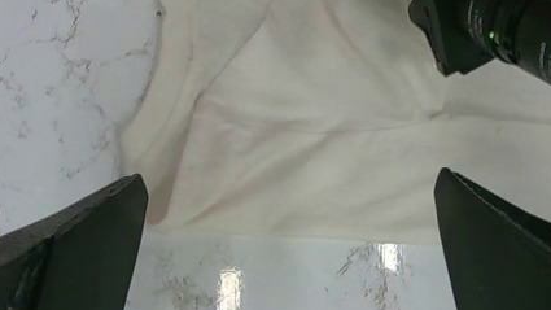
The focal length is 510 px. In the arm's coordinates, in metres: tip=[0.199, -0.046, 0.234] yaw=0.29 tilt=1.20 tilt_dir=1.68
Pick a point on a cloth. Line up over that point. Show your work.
Cloth: at (300, 113)
Going straight down, the gripper lands at: (155, 235)
Error right in the image ≈ 0.108 m
Error up in the image ≈ 0.100 m
Image right, in the arm's axes = (cos(yaw), sin(yaw)) = (cos(0.29), sin(0.29)) = (0.958, 0.286)
Image up, in the arm's axes = (-sin(yaw), cos(yaw)) = (-0.286, 0.958)
Move = error right × image right + error up × image up = 0.108 × (0.958, 0.286) + 0.100 × (-0.286, 0.958) = (0.075, 0.127) m
Target = tip + move = (0.199, -0.046) + (0.075, 0.127) = (0.274, 0.081) m
Distance to move = √(0.075² + 0.127²) = 0.147 m
Lined up before moving (within 0.02 m)? 0.147 ≥ 0.02, so no
